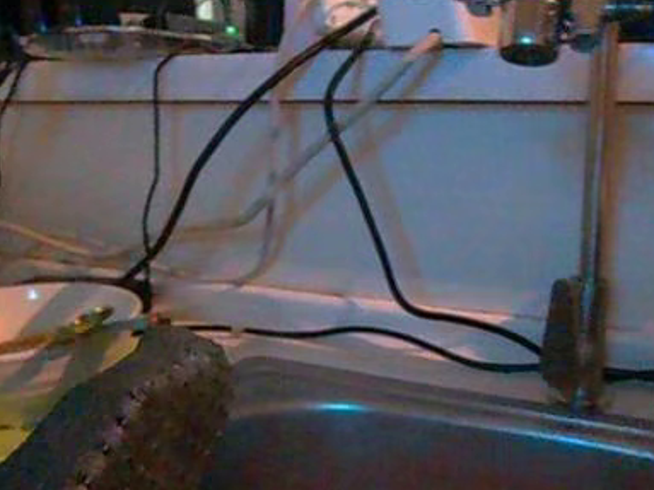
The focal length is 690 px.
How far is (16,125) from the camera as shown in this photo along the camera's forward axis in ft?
2.324

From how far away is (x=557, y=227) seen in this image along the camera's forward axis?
46.9 cm

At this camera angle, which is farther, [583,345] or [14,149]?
[14,149]

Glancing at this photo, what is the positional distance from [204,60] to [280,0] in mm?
88

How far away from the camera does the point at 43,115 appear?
684mm

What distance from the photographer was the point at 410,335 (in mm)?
543

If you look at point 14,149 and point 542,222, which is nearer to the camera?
point 542,222

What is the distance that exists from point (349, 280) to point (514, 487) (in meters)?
0.216

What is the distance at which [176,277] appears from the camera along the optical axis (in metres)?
0.652

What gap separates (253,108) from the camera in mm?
553

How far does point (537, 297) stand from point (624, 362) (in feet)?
0.256

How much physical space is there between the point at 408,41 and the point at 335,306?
0.731 ft

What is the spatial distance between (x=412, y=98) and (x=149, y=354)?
1.418 ft

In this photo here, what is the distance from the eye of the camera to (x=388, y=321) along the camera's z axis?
0.553m

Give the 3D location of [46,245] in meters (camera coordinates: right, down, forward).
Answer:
(-0.277, 0.001, 0.722)

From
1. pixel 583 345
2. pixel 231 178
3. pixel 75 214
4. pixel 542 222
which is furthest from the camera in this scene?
pixel 75 214

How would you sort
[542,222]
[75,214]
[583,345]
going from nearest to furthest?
[583,345] < [542,222] < [75,214]

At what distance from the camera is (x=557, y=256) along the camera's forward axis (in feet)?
1.560

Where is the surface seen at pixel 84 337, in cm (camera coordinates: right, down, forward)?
(-13.9, 5.4, 41.4)

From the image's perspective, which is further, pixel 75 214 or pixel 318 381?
pixel 75 214

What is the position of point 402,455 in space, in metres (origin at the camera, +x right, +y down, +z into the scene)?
(0.052, 0.145, 0.463)

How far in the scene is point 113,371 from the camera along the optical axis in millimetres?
82
